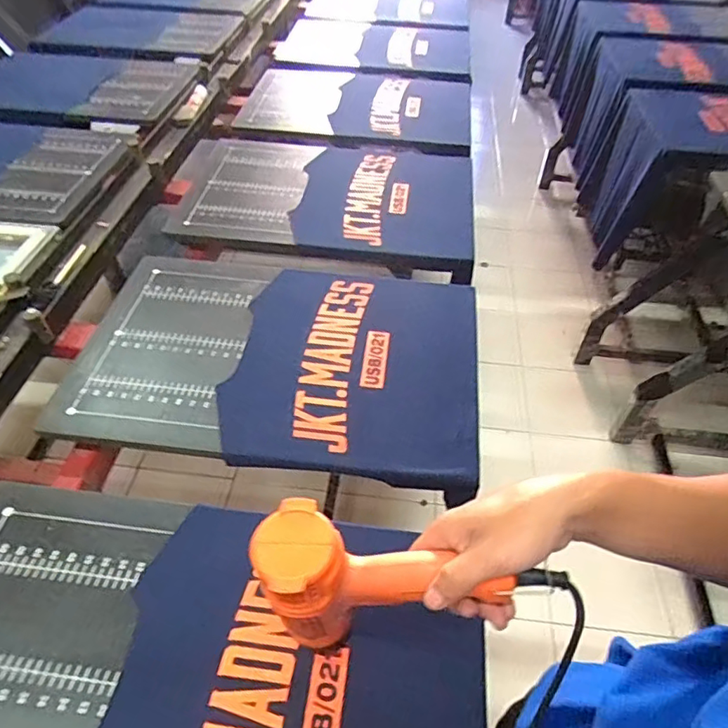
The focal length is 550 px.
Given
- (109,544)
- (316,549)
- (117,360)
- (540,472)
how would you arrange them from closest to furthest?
(316,549)
(109,544)
(117,360)
(540,472)

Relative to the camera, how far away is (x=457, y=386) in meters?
0.81

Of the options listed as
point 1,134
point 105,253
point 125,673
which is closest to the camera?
point 125,673

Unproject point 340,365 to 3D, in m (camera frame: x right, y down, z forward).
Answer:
(-0.037, 0.002, 0.843)

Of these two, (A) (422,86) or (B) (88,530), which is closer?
(B) (88,530)

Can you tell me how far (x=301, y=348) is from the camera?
86.7 centimetres

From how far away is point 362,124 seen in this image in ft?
4.96

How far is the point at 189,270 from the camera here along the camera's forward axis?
1.00m

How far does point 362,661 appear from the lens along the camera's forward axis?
0.54 meters

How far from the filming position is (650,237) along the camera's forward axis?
209.0 cm

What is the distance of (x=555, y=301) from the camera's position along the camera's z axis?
7.980ft

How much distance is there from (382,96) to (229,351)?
1.28m

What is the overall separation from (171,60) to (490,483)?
1727 millimetres

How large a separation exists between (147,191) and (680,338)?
211.0 centimetres

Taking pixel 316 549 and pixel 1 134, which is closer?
pixel 316 549

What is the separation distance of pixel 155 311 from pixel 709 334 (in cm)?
227.2

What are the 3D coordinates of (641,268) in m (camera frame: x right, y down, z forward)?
(1.299, -0.447, 2.600)

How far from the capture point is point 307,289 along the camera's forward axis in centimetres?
98.3

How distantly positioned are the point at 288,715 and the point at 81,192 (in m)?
1.12

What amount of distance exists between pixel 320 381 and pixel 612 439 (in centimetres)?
141.9

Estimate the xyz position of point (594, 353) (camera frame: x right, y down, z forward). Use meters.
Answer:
(0.880, -0.039, 2.108)

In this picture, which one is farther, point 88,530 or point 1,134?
point 1,134

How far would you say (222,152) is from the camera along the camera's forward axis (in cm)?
134.7
